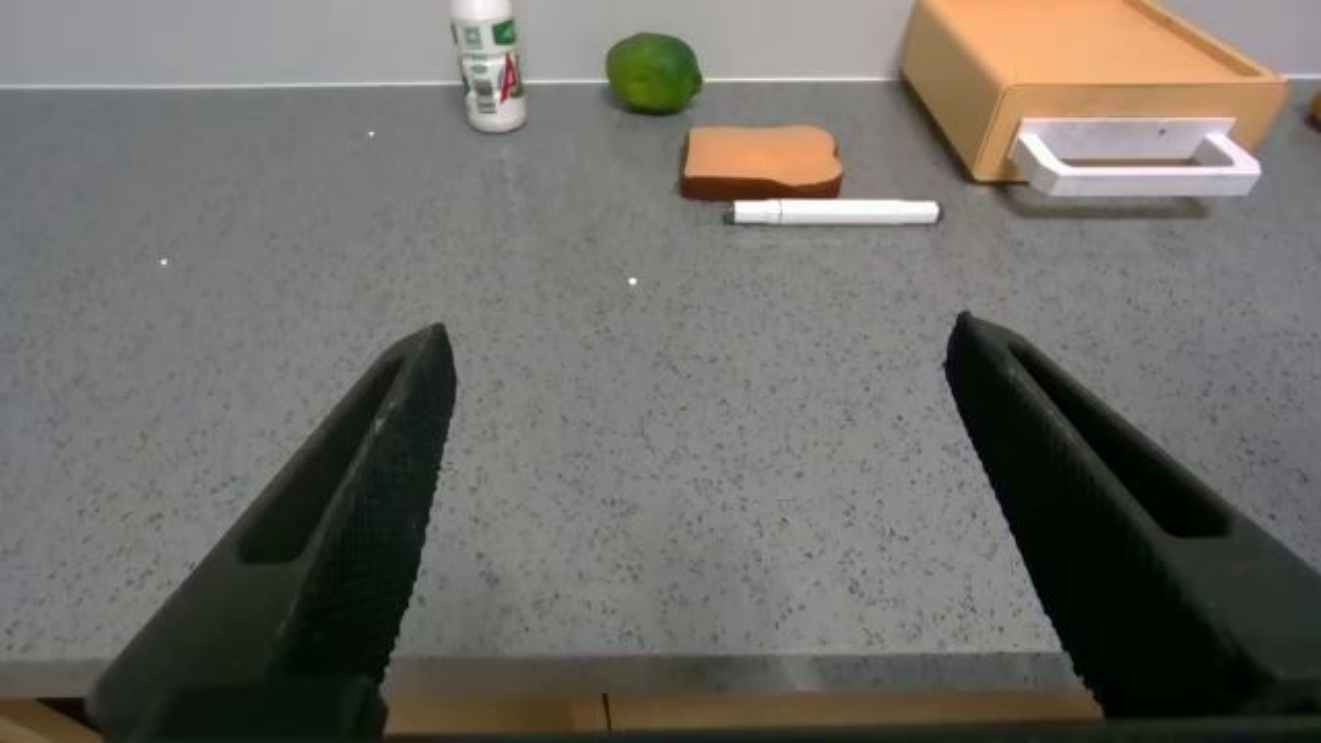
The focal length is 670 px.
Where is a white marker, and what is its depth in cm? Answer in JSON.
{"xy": [822, 213], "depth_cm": 46.1}
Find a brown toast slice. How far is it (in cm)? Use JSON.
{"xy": [746, 162], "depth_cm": 49.0}
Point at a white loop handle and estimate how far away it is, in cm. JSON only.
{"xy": [1194, 141], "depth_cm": 47.3}
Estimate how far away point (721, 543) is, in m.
0.292
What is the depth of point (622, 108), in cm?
60.8
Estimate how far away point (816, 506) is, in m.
0.306
